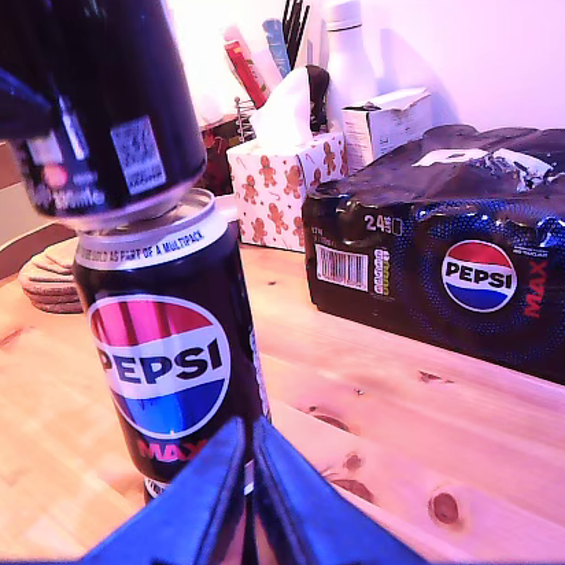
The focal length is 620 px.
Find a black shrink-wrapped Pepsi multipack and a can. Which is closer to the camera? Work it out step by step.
Black shrink-wrapped Pepsi multipack: at (508, 247), depth ≈ 44.6 cm
Can: at (161, 281), depth ≈ 21.5 cm
Comparison: 21.5 < 44.6
Answer: can
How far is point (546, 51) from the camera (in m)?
0.63
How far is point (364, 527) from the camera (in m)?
0.09
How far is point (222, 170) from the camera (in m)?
0.96
